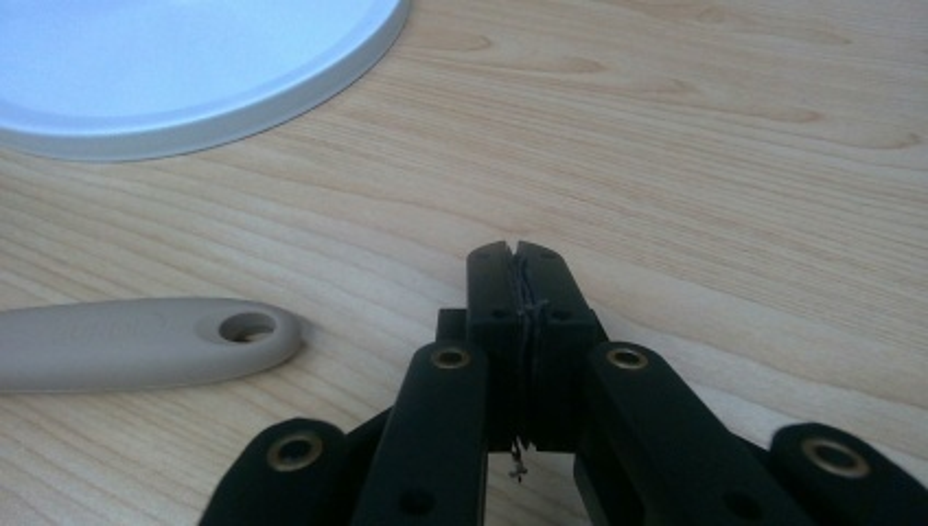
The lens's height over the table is 0.122 meters.
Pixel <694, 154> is 0.000 meters above the table.
